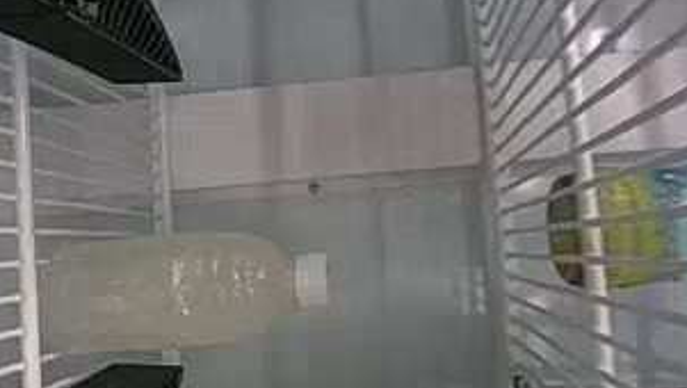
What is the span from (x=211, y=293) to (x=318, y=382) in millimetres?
201

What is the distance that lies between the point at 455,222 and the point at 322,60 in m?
0.187

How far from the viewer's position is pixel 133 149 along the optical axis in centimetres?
43.1

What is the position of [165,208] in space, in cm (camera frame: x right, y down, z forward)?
(-15.0, 1.3, 42.5)

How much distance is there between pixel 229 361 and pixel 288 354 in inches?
2.12

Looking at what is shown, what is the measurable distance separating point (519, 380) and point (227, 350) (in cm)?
24.9

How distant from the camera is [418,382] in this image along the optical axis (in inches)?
16.30

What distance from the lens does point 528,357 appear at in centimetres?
37.7

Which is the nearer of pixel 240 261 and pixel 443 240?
pixel 240 261

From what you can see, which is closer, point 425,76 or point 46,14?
point 46,14

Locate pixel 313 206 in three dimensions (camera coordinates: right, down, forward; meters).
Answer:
(-0.026, 0.011, 0.441)

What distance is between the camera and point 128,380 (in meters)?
0.161

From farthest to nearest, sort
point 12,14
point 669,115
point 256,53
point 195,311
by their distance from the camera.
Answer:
point 256,53, point 669,115, point 195,311, point 12,14

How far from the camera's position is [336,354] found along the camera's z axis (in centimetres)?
42.6

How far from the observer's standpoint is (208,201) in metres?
0.445

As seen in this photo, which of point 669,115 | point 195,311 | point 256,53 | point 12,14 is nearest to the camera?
point 12,14

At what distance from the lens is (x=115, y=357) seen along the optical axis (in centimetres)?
41.6

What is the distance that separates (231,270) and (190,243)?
0.101 ft

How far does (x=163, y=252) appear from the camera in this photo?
0.274 meters

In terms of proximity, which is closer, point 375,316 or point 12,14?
point 12,14

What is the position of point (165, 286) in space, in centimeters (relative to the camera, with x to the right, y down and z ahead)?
(-9.5, 4.9, 26.5)

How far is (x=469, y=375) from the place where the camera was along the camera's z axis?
0.409 metres

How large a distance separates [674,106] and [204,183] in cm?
35.7
